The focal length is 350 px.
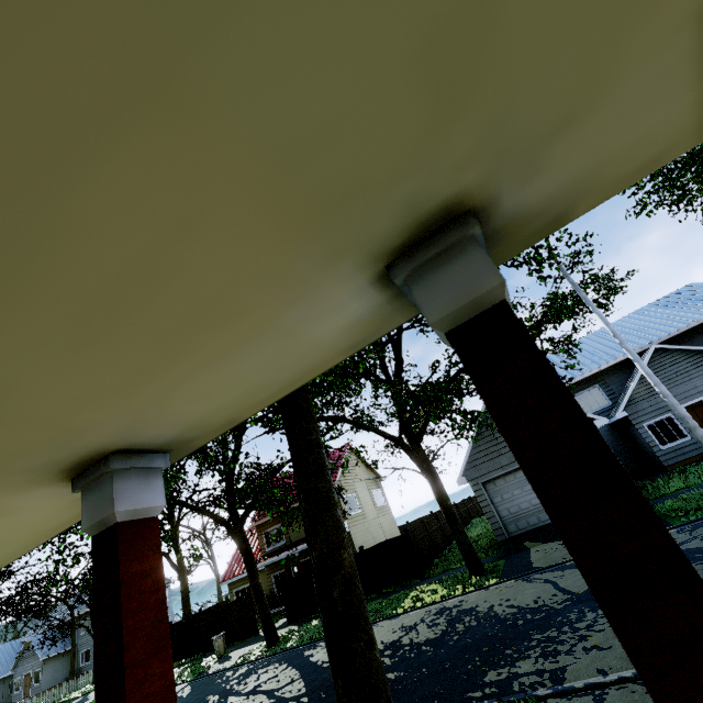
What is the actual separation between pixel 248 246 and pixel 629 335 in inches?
1150

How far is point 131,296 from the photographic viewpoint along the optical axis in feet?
1.95

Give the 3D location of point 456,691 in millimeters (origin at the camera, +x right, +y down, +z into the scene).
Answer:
(1886, 6113, 6320)

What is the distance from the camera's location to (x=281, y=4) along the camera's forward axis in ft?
1.16

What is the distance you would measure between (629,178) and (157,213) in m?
0.99

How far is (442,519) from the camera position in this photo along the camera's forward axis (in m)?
23.2

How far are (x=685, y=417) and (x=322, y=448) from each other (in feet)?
41.0

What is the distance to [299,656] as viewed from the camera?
1283 centimetres

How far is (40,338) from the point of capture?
60 cm

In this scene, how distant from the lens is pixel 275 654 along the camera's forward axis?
1468 centimetres

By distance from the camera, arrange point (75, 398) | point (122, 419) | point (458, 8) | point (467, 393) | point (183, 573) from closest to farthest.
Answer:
1. point (458, 8)
2. point (75, 398)
3. point (122, 419)
4. point (467, 393)
5. point (183, 573)

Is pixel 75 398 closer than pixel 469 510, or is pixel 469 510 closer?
pixel 75 398

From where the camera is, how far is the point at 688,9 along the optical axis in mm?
511

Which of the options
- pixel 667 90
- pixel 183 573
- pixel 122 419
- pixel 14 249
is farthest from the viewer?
pixel 183 573

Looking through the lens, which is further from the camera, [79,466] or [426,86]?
[79,466]

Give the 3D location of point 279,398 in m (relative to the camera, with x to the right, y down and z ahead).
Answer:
(-0.24, 0.16, 1.17)

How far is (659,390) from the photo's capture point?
1192cm

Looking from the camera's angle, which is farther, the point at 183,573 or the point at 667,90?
the point at 183,573

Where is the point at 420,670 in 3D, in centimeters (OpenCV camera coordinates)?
(150, 699, 770)

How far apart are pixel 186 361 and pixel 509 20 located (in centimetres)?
82

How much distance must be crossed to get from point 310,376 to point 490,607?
11783 mm

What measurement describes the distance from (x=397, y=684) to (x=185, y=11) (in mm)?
10367

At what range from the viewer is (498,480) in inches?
648
